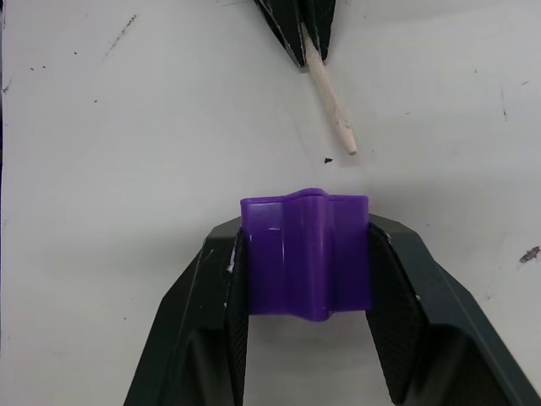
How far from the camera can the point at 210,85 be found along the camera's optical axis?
0.361 ft

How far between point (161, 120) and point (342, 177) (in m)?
0.061

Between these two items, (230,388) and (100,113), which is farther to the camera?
(100,113)

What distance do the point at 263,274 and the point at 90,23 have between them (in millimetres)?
109

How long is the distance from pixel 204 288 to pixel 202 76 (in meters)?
0.075

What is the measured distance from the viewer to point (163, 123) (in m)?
0.108

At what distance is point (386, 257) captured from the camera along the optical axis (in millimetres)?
72

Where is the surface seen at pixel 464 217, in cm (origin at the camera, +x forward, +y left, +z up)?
(10.0, -5.9, -0.5)

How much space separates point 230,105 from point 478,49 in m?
0.085

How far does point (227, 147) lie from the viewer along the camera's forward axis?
10.6cm

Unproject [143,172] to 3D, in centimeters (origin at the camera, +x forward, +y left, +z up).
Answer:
(10.6, 4.1, 0.9)

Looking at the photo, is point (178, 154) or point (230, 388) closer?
point (230, 388)

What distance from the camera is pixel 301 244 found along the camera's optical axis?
0.251 ft

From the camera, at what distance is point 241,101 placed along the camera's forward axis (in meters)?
0.109

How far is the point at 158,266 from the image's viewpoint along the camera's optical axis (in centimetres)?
10.0

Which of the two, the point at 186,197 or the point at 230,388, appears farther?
the point at 186,197

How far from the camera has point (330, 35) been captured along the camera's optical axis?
10.7 cm

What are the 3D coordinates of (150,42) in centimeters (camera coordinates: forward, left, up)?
(11.4, 4.2, 5.5)

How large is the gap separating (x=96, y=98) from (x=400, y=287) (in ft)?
0.359

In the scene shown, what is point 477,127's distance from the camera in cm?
10.4

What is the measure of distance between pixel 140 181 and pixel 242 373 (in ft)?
0.215
